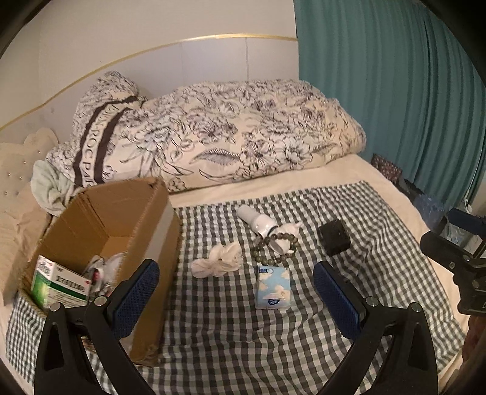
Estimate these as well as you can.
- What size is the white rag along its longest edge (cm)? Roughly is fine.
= 9
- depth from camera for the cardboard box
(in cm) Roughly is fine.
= 35
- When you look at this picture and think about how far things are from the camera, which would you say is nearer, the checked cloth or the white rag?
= checked cloth
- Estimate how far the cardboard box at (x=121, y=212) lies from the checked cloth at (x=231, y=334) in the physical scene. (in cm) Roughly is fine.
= 31
